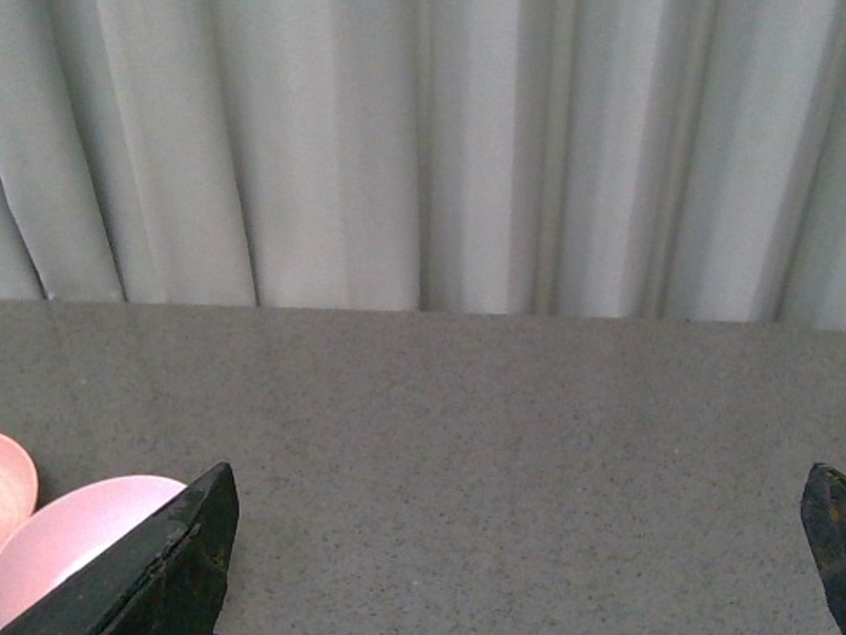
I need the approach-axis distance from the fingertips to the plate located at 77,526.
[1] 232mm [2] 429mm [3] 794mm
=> [1]
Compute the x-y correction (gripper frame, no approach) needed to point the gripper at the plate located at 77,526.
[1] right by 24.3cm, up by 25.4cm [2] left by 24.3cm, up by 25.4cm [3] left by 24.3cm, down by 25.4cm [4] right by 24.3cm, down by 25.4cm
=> [3]
